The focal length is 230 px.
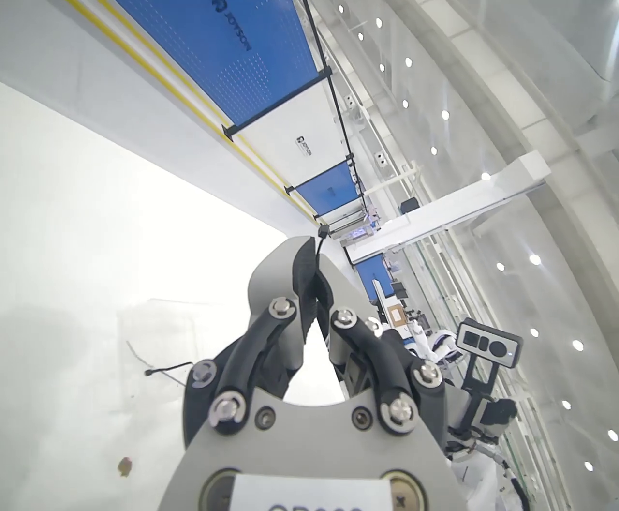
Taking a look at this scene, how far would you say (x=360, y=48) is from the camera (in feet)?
17.61

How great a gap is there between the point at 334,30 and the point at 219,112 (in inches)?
209.21

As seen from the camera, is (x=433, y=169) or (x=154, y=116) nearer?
(x=154, y=116)

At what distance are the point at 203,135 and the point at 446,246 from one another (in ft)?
16.80

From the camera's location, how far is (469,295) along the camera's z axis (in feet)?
16.05

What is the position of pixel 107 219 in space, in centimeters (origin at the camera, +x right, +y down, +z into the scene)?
(-22.1, -3.8, 23.5)

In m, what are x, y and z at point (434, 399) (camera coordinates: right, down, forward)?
(0.034, 0.041, 0.064)

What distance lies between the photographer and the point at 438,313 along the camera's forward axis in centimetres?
529.9

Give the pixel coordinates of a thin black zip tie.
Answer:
(321, 232)

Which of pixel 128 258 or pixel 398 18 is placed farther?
pixel 398 18

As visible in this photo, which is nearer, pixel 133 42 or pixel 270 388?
pixel 270 388

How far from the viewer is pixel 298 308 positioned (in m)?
0.09

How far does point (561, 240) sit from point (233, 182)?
4.90 metres

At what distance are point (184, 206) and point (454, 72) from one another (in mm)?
5571

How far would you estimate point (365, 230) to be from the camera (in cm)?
490.9

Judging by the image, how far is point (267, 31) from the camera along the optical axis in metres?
1.55

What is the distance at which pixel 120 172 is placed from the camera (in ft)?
0.89

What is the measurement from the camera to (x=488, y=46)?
11.465 ft
